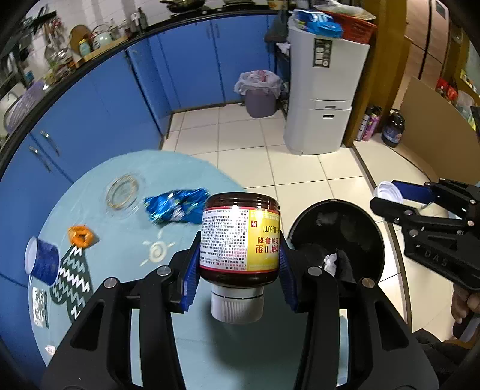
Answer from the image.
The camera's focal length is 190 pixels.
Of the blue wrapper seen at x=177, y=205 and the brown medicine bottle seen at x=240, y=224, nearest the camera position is the brown medicine bottle.
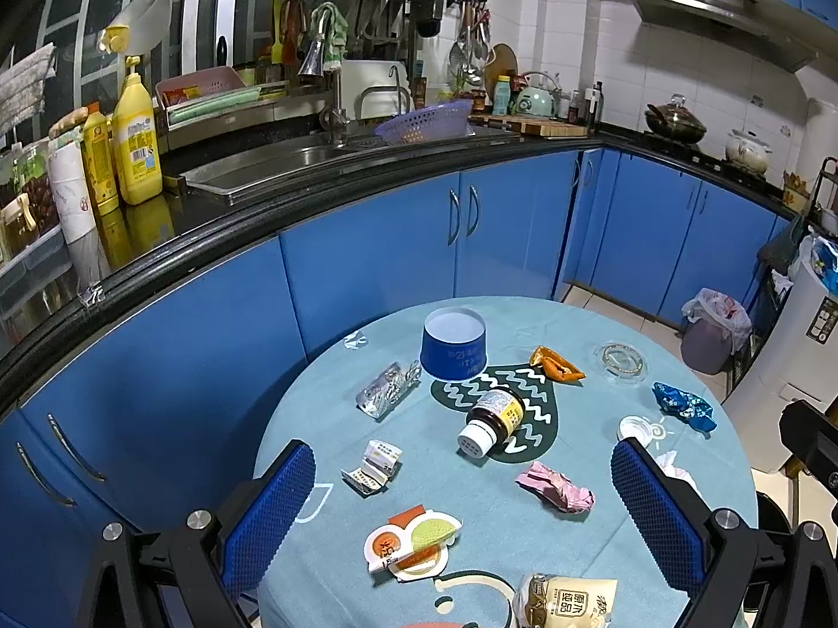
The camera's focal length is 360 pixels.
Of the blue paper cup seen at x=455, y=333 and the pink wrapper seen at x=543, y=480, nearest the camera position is the pink wrapper.
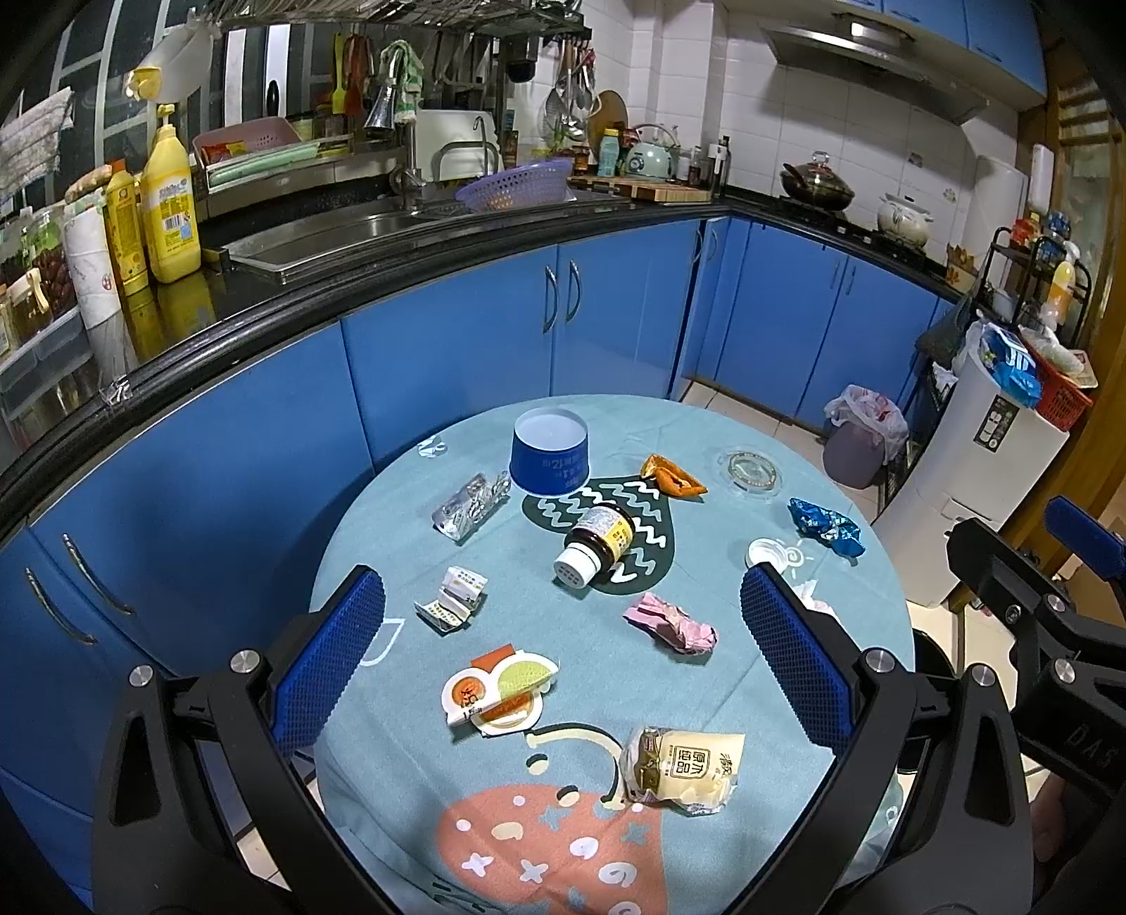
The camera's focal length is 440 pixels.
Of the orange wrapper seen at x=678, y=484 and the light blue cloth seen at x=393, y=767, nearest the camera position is the light blue cloth.
